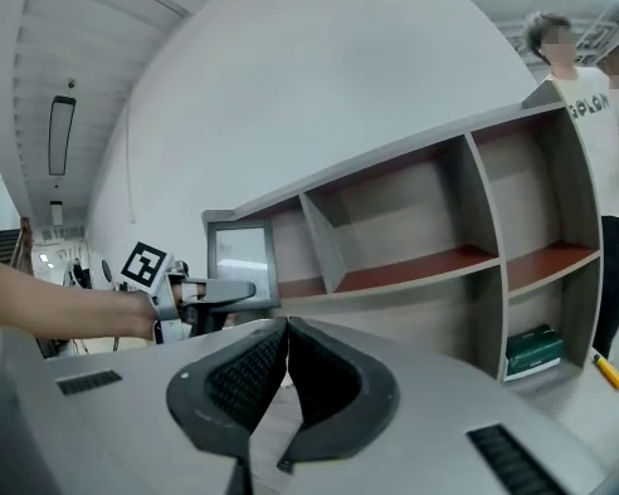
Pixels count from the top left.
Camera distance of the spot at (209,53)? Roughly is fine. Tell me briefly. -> 53 cm from the camera.
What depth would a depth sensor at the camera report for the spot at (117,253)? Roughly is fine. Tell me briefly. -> 129 cm from the camera.
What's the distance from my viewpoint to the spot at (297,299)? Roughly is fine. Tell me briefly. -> Roughly 40 cm.
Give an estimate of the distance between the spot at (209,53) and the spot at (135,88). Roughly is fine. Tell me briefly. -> Straight line: 117 cm.
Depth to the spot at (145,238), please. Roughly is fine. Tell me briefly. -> About 94 cm from the camera.
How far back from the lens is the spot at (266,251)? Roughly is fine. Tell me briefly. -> The depth is 30 cm.
